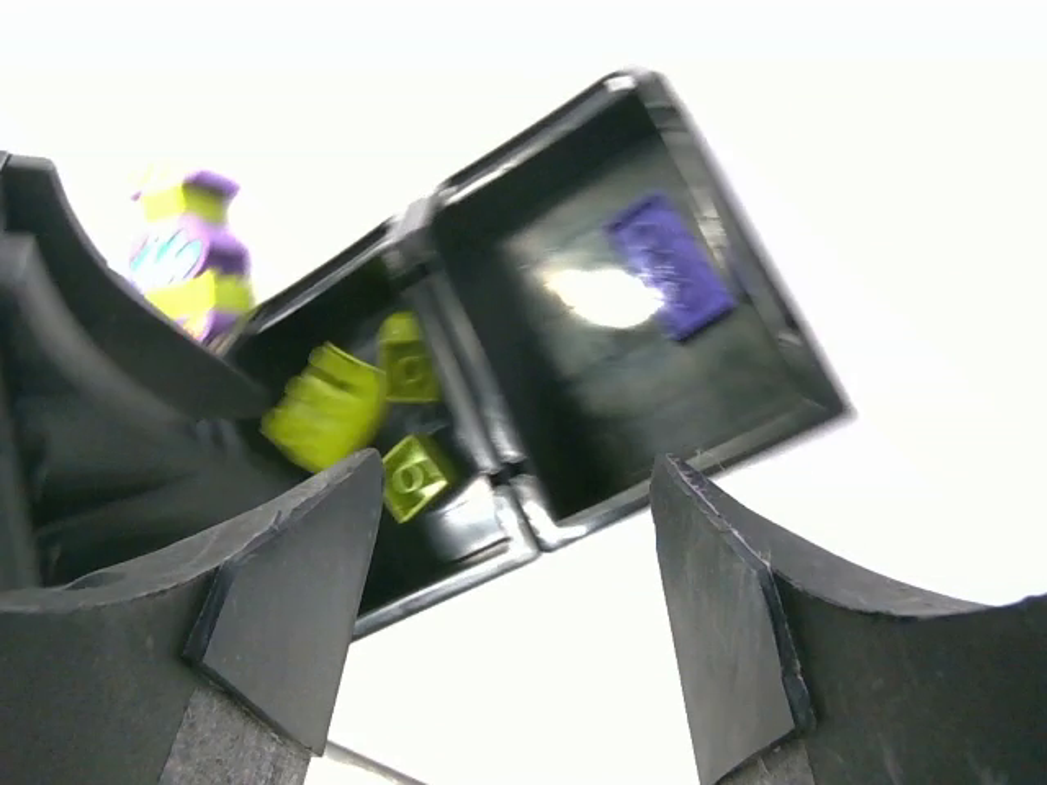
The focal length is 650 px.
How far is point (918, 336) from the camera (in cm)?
27.0
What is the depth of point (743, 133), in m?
0.294
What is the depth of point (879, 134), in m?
0.275
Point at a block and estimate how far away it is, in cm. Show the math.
Location: (329, 412)
Edges: (293, 461), (364, 364)
Apparent span = √((364 - 293)² + (461 - 364)²) = 120 px
Real span ≈ 5.3 cm
Depth = focal length × real span / apparent span = 650 × 5.3 / 120 = 28.7 cm
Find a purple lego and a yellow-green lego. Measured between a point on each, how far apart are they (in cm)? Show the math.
Purple lego: at (648, 233), depth ≈ 29.8 cm
Yellow-green lego: at (404, 360), depth ≈ 31.6 cm
Difference across the image ≈ 13.1 cm
Depth difference = 31.6 - 29.8 = 1.8 cm
Distance = √(difference across the image² + depth difference²) = √(13.1² + 1.8²) = 13.2 cm
